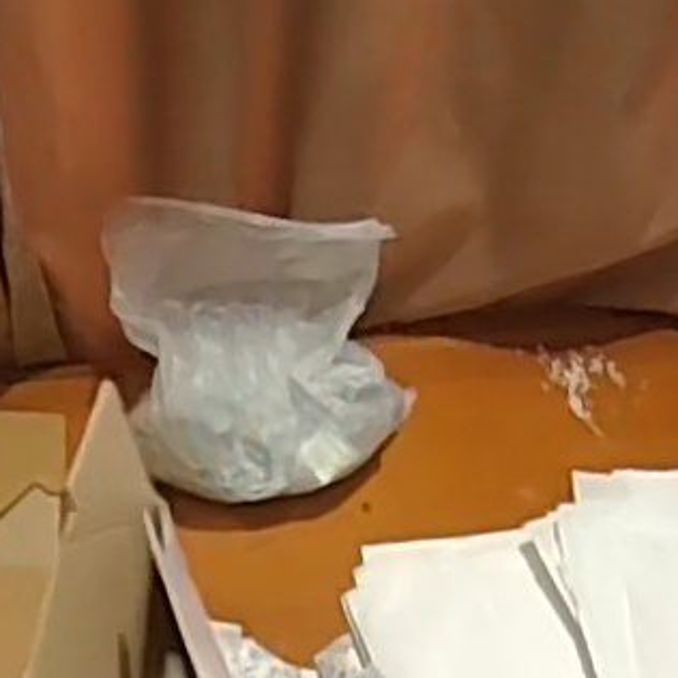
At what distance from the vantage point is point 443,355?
104.2 cm

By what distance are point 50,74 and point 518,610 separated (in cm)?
45.6

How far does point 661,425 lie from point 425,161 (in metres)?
0.273

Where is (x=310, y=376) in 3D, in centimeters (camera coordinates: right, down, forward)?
(-2.1, 2.6, 91.9)

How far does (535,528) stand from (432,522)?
77 millimetres

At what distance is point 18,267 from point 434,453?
12.97 inches

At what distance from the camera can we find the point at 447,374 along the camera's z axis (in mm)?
1030

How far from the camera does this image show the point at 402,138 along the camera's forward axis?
903 millimetres

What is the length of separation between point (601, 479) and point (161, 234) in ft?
1.126

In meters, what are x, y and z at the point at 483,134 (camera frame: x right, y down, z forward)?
(0.096, -0.137, 0.896)

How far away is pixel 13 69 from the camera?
30.78 inches

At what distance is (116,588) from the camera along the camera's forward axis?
54.1cm

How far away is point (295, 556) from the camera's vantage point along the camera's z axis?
907 mm

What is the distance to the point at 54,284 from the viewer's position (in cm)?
93.6

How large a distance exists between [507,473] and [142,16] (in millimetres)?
411

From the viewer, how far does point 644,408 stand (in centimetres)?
102.4

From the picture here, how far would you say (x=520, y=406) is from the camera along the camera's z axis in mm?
1011

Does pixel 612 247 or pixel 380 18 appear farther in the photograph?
pixel 612 247

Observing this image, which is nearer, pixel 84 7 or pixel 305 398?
pixel 84 7

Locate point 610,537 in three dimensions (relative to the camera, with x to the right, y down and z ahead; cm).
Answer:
(17.9, 13.2, 89.1)

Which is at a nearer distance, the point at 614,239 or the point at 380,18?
the point at 380,18
